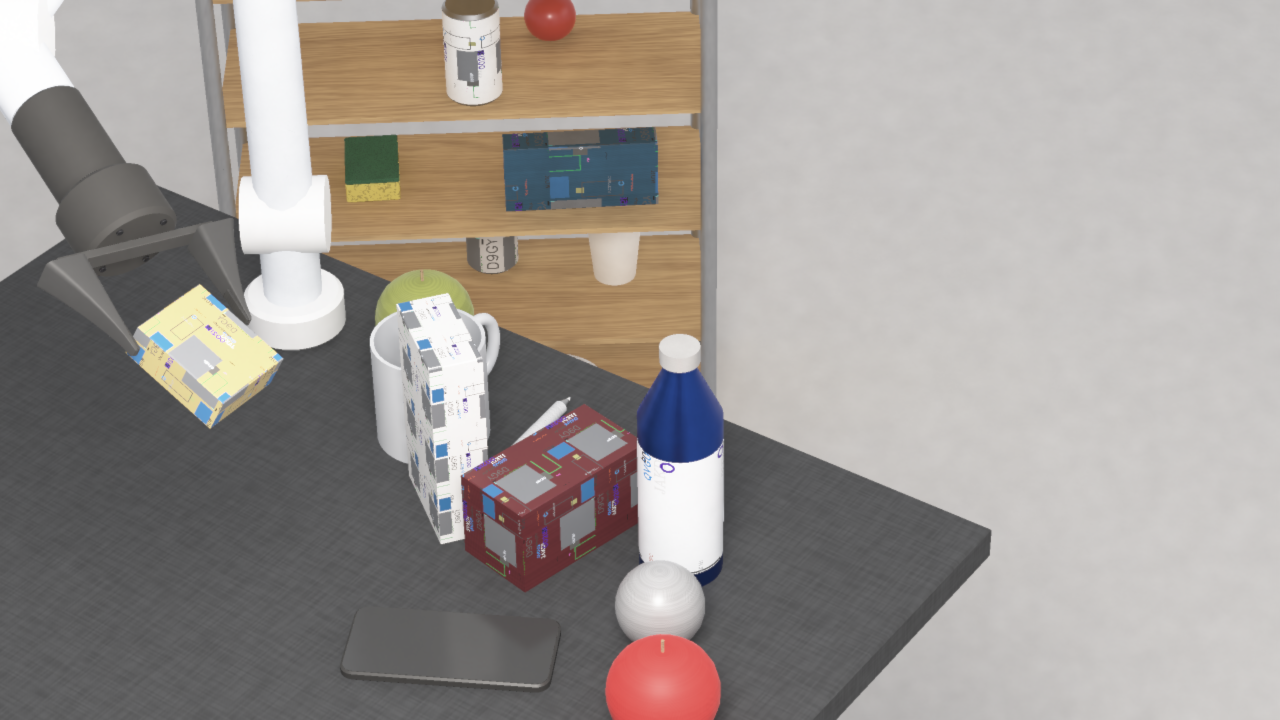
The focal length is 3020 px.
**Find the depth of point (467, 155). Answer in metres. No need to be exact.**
approximately 3.8m

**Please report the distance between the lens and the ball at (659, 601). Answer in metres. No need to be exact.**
approximately 2.2m

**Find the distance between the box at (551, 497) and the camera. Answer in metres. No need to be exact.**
approximately 2.3m

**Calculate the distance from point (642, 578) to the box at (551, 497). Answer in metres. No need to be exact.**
approximately 0.1m

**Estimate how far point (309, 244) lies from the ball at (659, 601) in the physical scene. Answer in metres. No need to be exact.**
approximately 0.5m

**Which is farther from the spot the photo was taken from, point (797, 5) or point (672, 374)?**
point (797, 5)

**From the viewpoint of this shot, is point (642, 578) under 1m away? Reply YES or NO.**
NO

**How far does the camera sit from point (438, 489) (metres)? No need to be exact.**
approximately 2.3m

